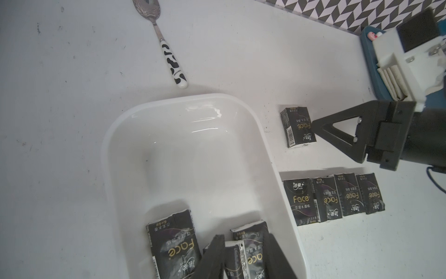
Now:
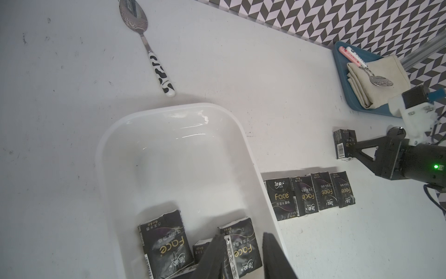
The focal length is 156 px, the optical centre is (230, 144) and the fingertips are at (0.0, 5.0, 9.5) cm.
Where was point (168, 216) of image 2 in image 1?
[177, 216]
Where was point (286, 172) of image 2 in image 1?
[305, 172]
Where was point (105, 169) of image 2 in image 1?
[110, 165]
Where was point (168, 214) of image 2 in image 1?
[177, 214]
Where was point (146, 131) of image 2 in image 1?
[155, 124]
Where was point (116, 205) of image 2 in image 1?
[122, 204]
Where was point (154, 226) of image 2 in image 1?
[162, 227]
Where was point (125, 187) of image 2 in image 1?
[134, 183]
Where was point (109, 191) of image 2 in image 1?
[115, 189]
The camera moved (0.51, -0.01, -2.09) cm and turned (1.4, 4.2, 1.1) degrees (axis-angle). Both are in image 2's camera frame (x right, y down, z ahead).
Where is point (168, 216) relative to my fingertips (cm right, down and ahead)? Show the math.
Match in image 1: (177, 216)
Lens distortion: small
With the camera's turn undone = (177, 216) rotated by (-1.4, -4.2, -1.1) degrees = (165, 224)
Disparity in y = 224 - 216 = 8 px, too small to triangulate
Depth by eye ~ 20.5 cm
Right of the camera ~ -8.2 cm
Down from the camera ~ 8.8 cm
From the fingertips = (right, down, depth) - fingertips = (-8.2, 8.8, 20.5) - (0.0, 5.0, 9.5) = (-8.2, 3.8, 11.0) cm
Between the fingers? no
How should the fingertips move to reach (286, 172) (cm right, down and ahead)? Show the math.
Match in image 1: (305, 172)
Lens distortion: small
With the camera's turn undone = (305, 172) rotated by (-1.4, -4.2, -1.1) degrees = (292, 174)
Disparity in x = 292 - 286 = 6 px, too small to triangulate
Depth by eye ~ 30.6 cm
Right of the camera ~ 10.8 cm
Down from the camera ~ 5.1 cm
From the fingertips = (right, down, depth) - fingertips = (10.8, 5.1, 30.6) - (0.0, 5.0, 9.5) = (10.8, 0.1, 21.1) cm
Between the fingers? no
